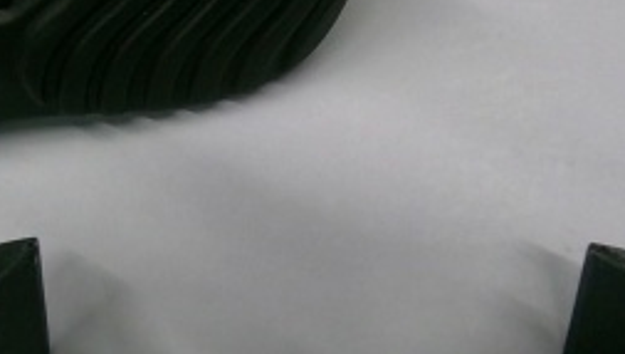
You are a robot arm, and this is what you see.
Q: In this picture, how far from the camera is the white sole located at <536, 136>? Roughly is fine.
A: I don't see a white sole.
Q: depth of the ribbed sole located at <35, 21>
Roughly is fine.
A: approximately 95 mm
Q: If you stretched a string from point <122, 233> straight to point <139, 48>, how long would it be? Roughly is fine.
A: approximately 37 mm
Q: In this picture, how far from the camera is point <221, 293>? Roughly is fine.
A: approximately 100 mm
